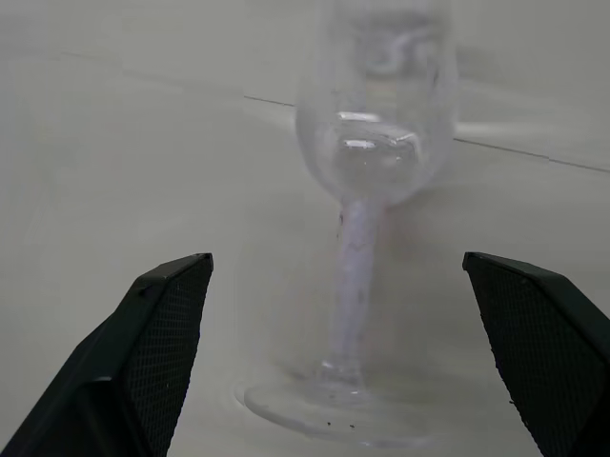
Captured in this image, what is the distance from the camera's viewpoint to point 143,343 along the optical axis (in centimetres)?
6.2

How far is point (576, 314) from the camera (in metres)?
0.07

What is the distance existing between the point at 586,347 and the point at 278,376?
0.321 feet

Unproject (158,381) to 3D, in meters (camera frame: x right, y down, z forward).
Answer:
(-0.025, 0.027, 0.067)

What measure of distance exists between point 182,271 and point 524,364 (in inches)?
2.89

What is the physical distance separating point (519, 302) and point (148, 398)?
0.07 m

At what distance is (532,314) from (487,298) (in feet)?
0.06

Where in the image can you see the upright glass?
(373, 143)

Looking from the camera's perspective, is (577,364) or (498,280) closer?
(577,364)

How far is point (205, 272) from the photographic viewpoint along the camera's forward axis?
0.317 feet

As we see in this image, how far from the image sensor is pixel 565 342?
6.4 cm

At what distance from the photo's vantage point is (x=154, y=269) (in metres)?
0.08

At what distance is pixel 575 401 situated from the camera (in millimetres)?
62

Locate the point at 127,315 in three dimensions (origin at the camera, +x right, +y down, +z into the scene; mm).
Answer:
(-30, 15, 65)

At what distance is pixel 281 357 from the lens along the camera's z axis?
0.447 ft

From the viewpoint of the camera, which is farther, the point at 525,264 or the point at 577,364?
the point at 525,264

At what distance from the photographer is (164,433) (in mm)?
68
